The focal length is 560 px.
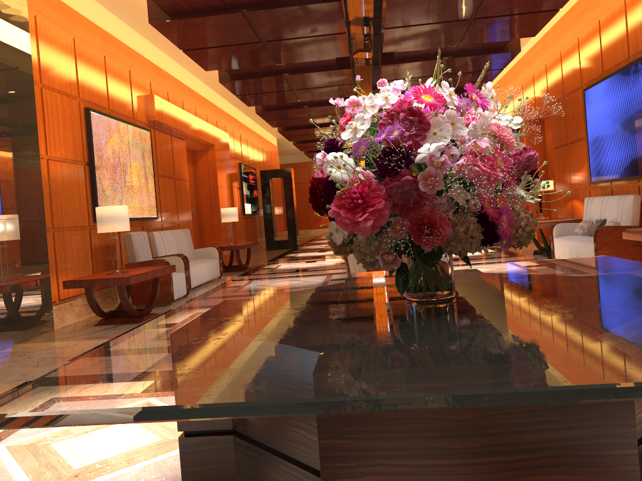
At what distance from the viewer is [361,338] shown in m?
1.15

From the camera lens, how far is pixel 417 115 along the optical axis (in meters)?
1.36

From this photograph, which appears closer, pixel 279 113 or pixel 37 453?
pixel 37 453

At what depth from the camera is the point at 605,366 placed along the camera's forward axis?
0.84 meters

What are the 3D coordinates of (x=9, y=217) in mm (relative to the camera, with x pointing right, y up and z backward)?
(-2976, 6, -5300)

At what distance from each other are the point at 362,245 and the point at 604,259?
123 cm

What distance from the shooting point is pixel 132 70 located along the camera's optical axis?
28.4 ft

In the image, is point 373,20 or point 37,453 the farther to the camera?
point 373,20

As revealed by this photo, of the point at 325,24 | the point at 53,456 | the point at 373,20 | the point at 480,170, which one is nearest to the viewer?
the point at 480,170

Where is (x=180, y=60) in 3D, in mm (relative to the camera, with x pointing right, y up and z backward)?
(-2706, 3052, -10728)

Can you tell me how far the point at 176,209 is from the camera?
10.0 meters

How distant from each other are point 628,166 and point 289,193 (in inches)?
437

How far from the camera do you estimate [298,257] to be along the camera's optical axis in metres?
13.3

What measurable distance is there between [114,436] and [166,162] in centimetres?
750

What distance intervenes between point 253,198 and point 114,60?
873cm

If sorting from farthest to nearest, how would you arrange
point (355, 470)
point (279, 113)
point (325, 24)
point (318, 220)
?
point (318, 220), point (279, 113), point (325, 24), point (355, 470)

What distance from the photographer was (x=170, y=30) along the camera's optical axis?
255 inches

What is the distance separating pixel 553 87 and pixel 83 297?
331 inches

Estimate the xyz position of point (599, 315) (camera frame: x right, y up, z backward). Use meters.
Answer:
(0.59, -0.21, -1.18)

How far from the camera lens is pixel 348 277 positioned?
7.30 ft

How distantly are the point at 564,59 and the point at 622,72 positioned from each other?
7.42 feet

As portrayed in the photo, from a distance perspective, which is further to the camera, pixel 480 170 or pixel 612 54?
pixel 612 54

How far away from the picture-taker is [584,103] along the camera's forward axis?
333 inches
